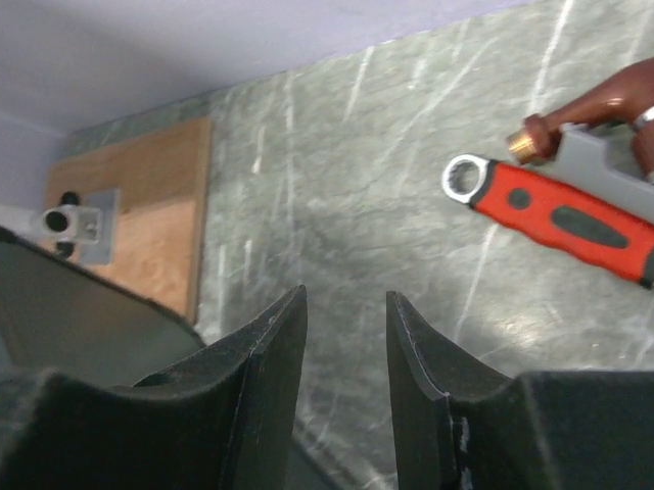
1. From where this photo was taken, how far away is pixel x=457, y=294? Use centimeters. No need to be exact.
28 cm.
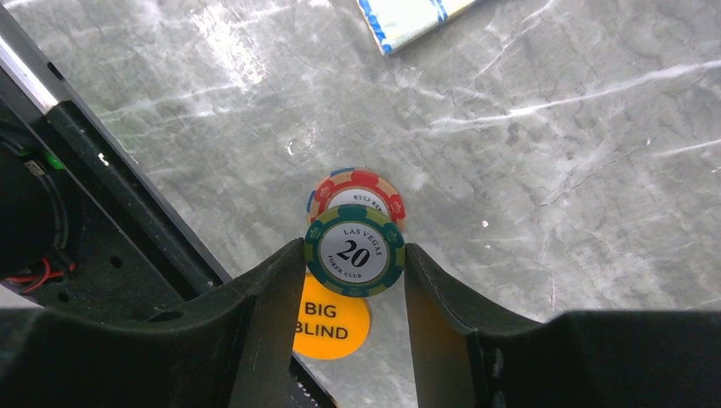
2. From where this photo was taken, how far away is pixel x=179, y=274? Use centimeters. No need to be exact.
18 cm.
